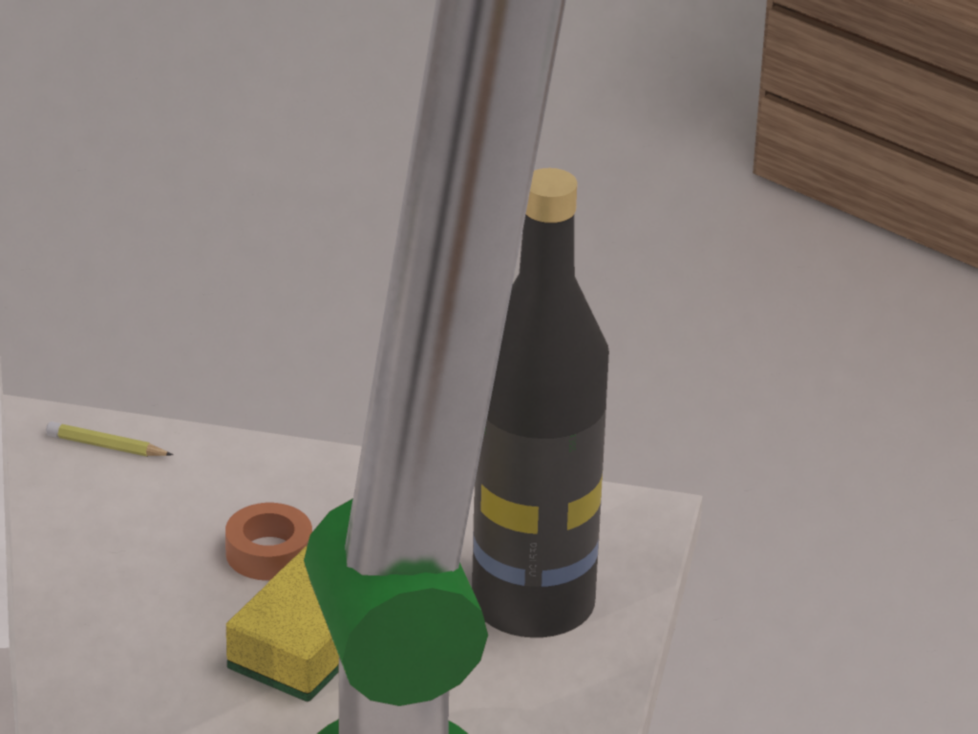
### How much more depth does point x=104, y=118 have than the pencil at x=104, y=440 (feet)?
5.2 feet.

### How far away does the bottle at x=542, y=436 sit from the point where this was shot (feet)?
6.5 feet.

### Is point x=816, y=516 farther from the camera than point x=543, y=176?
Yes.

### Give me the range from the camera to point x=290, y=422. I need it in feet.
11.0 feet.

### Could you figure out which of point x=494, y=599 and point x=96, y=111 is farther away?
Point x=96, y=111.

